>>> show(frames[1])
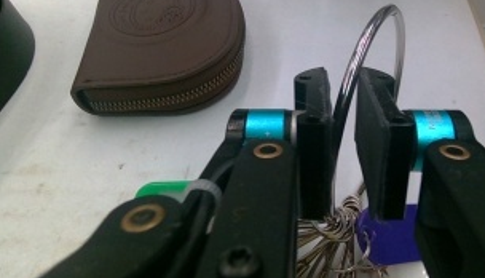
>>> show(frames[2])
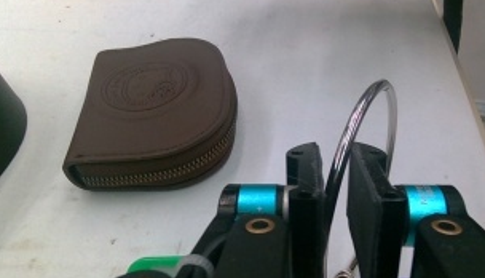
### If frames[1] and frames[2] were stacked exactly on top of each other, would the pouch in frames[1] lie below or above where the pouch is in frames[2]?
Above.

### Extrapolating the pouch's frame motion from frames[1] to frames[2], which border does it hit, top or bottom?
Bottom.

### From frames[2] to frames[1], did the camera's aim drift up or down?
Down.

